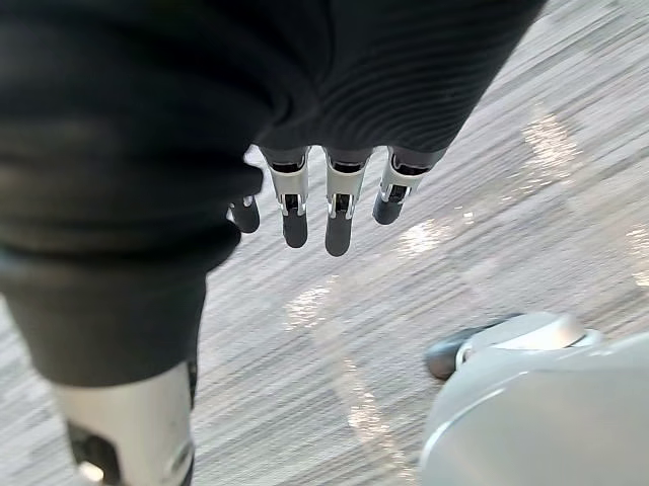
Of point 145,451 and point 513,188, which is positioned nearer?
point 145,451

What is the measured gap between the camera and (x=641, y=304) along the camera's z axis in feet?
1.49

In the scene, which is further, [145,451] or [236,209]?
[236,209]

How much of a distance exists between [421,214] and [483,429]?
429 mm

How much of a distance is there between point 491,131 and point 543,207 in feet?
0.55

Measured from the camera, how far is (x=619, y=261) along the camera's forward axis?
0.47m

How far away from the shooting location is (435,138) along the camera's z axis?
82 millimetres

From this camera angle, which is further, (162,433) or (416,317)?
(416,317)

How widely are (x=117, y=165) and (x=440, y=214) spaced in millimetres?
581

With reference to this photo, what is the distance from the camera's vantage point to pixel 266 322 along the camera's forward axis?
616 millimetres

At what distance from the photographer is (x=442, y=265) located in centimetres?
54.1

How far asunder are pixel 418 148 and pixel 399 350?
498 mm

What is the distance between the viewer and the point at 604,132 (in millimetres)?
510

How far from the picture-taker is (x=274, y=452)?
1.869 feet

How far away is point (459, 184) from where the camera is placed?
560 millimetres

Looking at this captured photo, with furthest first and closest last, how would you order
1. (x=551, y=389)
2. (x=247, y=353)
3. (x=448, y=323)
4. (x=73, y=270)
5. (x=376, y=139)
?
(x=247, y=353), (x=448, y=323), (x=551, y=389), (x=376, y=139), (x=73, y=270)

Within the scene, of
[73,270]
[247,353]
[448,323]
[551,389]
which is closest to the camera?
[73,270]

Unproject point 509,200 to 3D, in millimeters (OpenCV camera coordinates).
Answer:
(339, -97, 535)

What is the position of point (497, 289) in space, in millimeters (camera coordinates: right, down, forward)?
(303, 55, 511)

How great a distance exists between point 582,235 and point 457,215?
0.19 metres

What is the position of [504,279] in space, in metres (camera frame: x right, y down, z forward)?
(0.315, 0.040, 0.511)

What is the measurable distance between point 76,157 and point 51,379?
0.127 feet

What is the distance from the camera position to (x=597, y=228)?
0.49 m
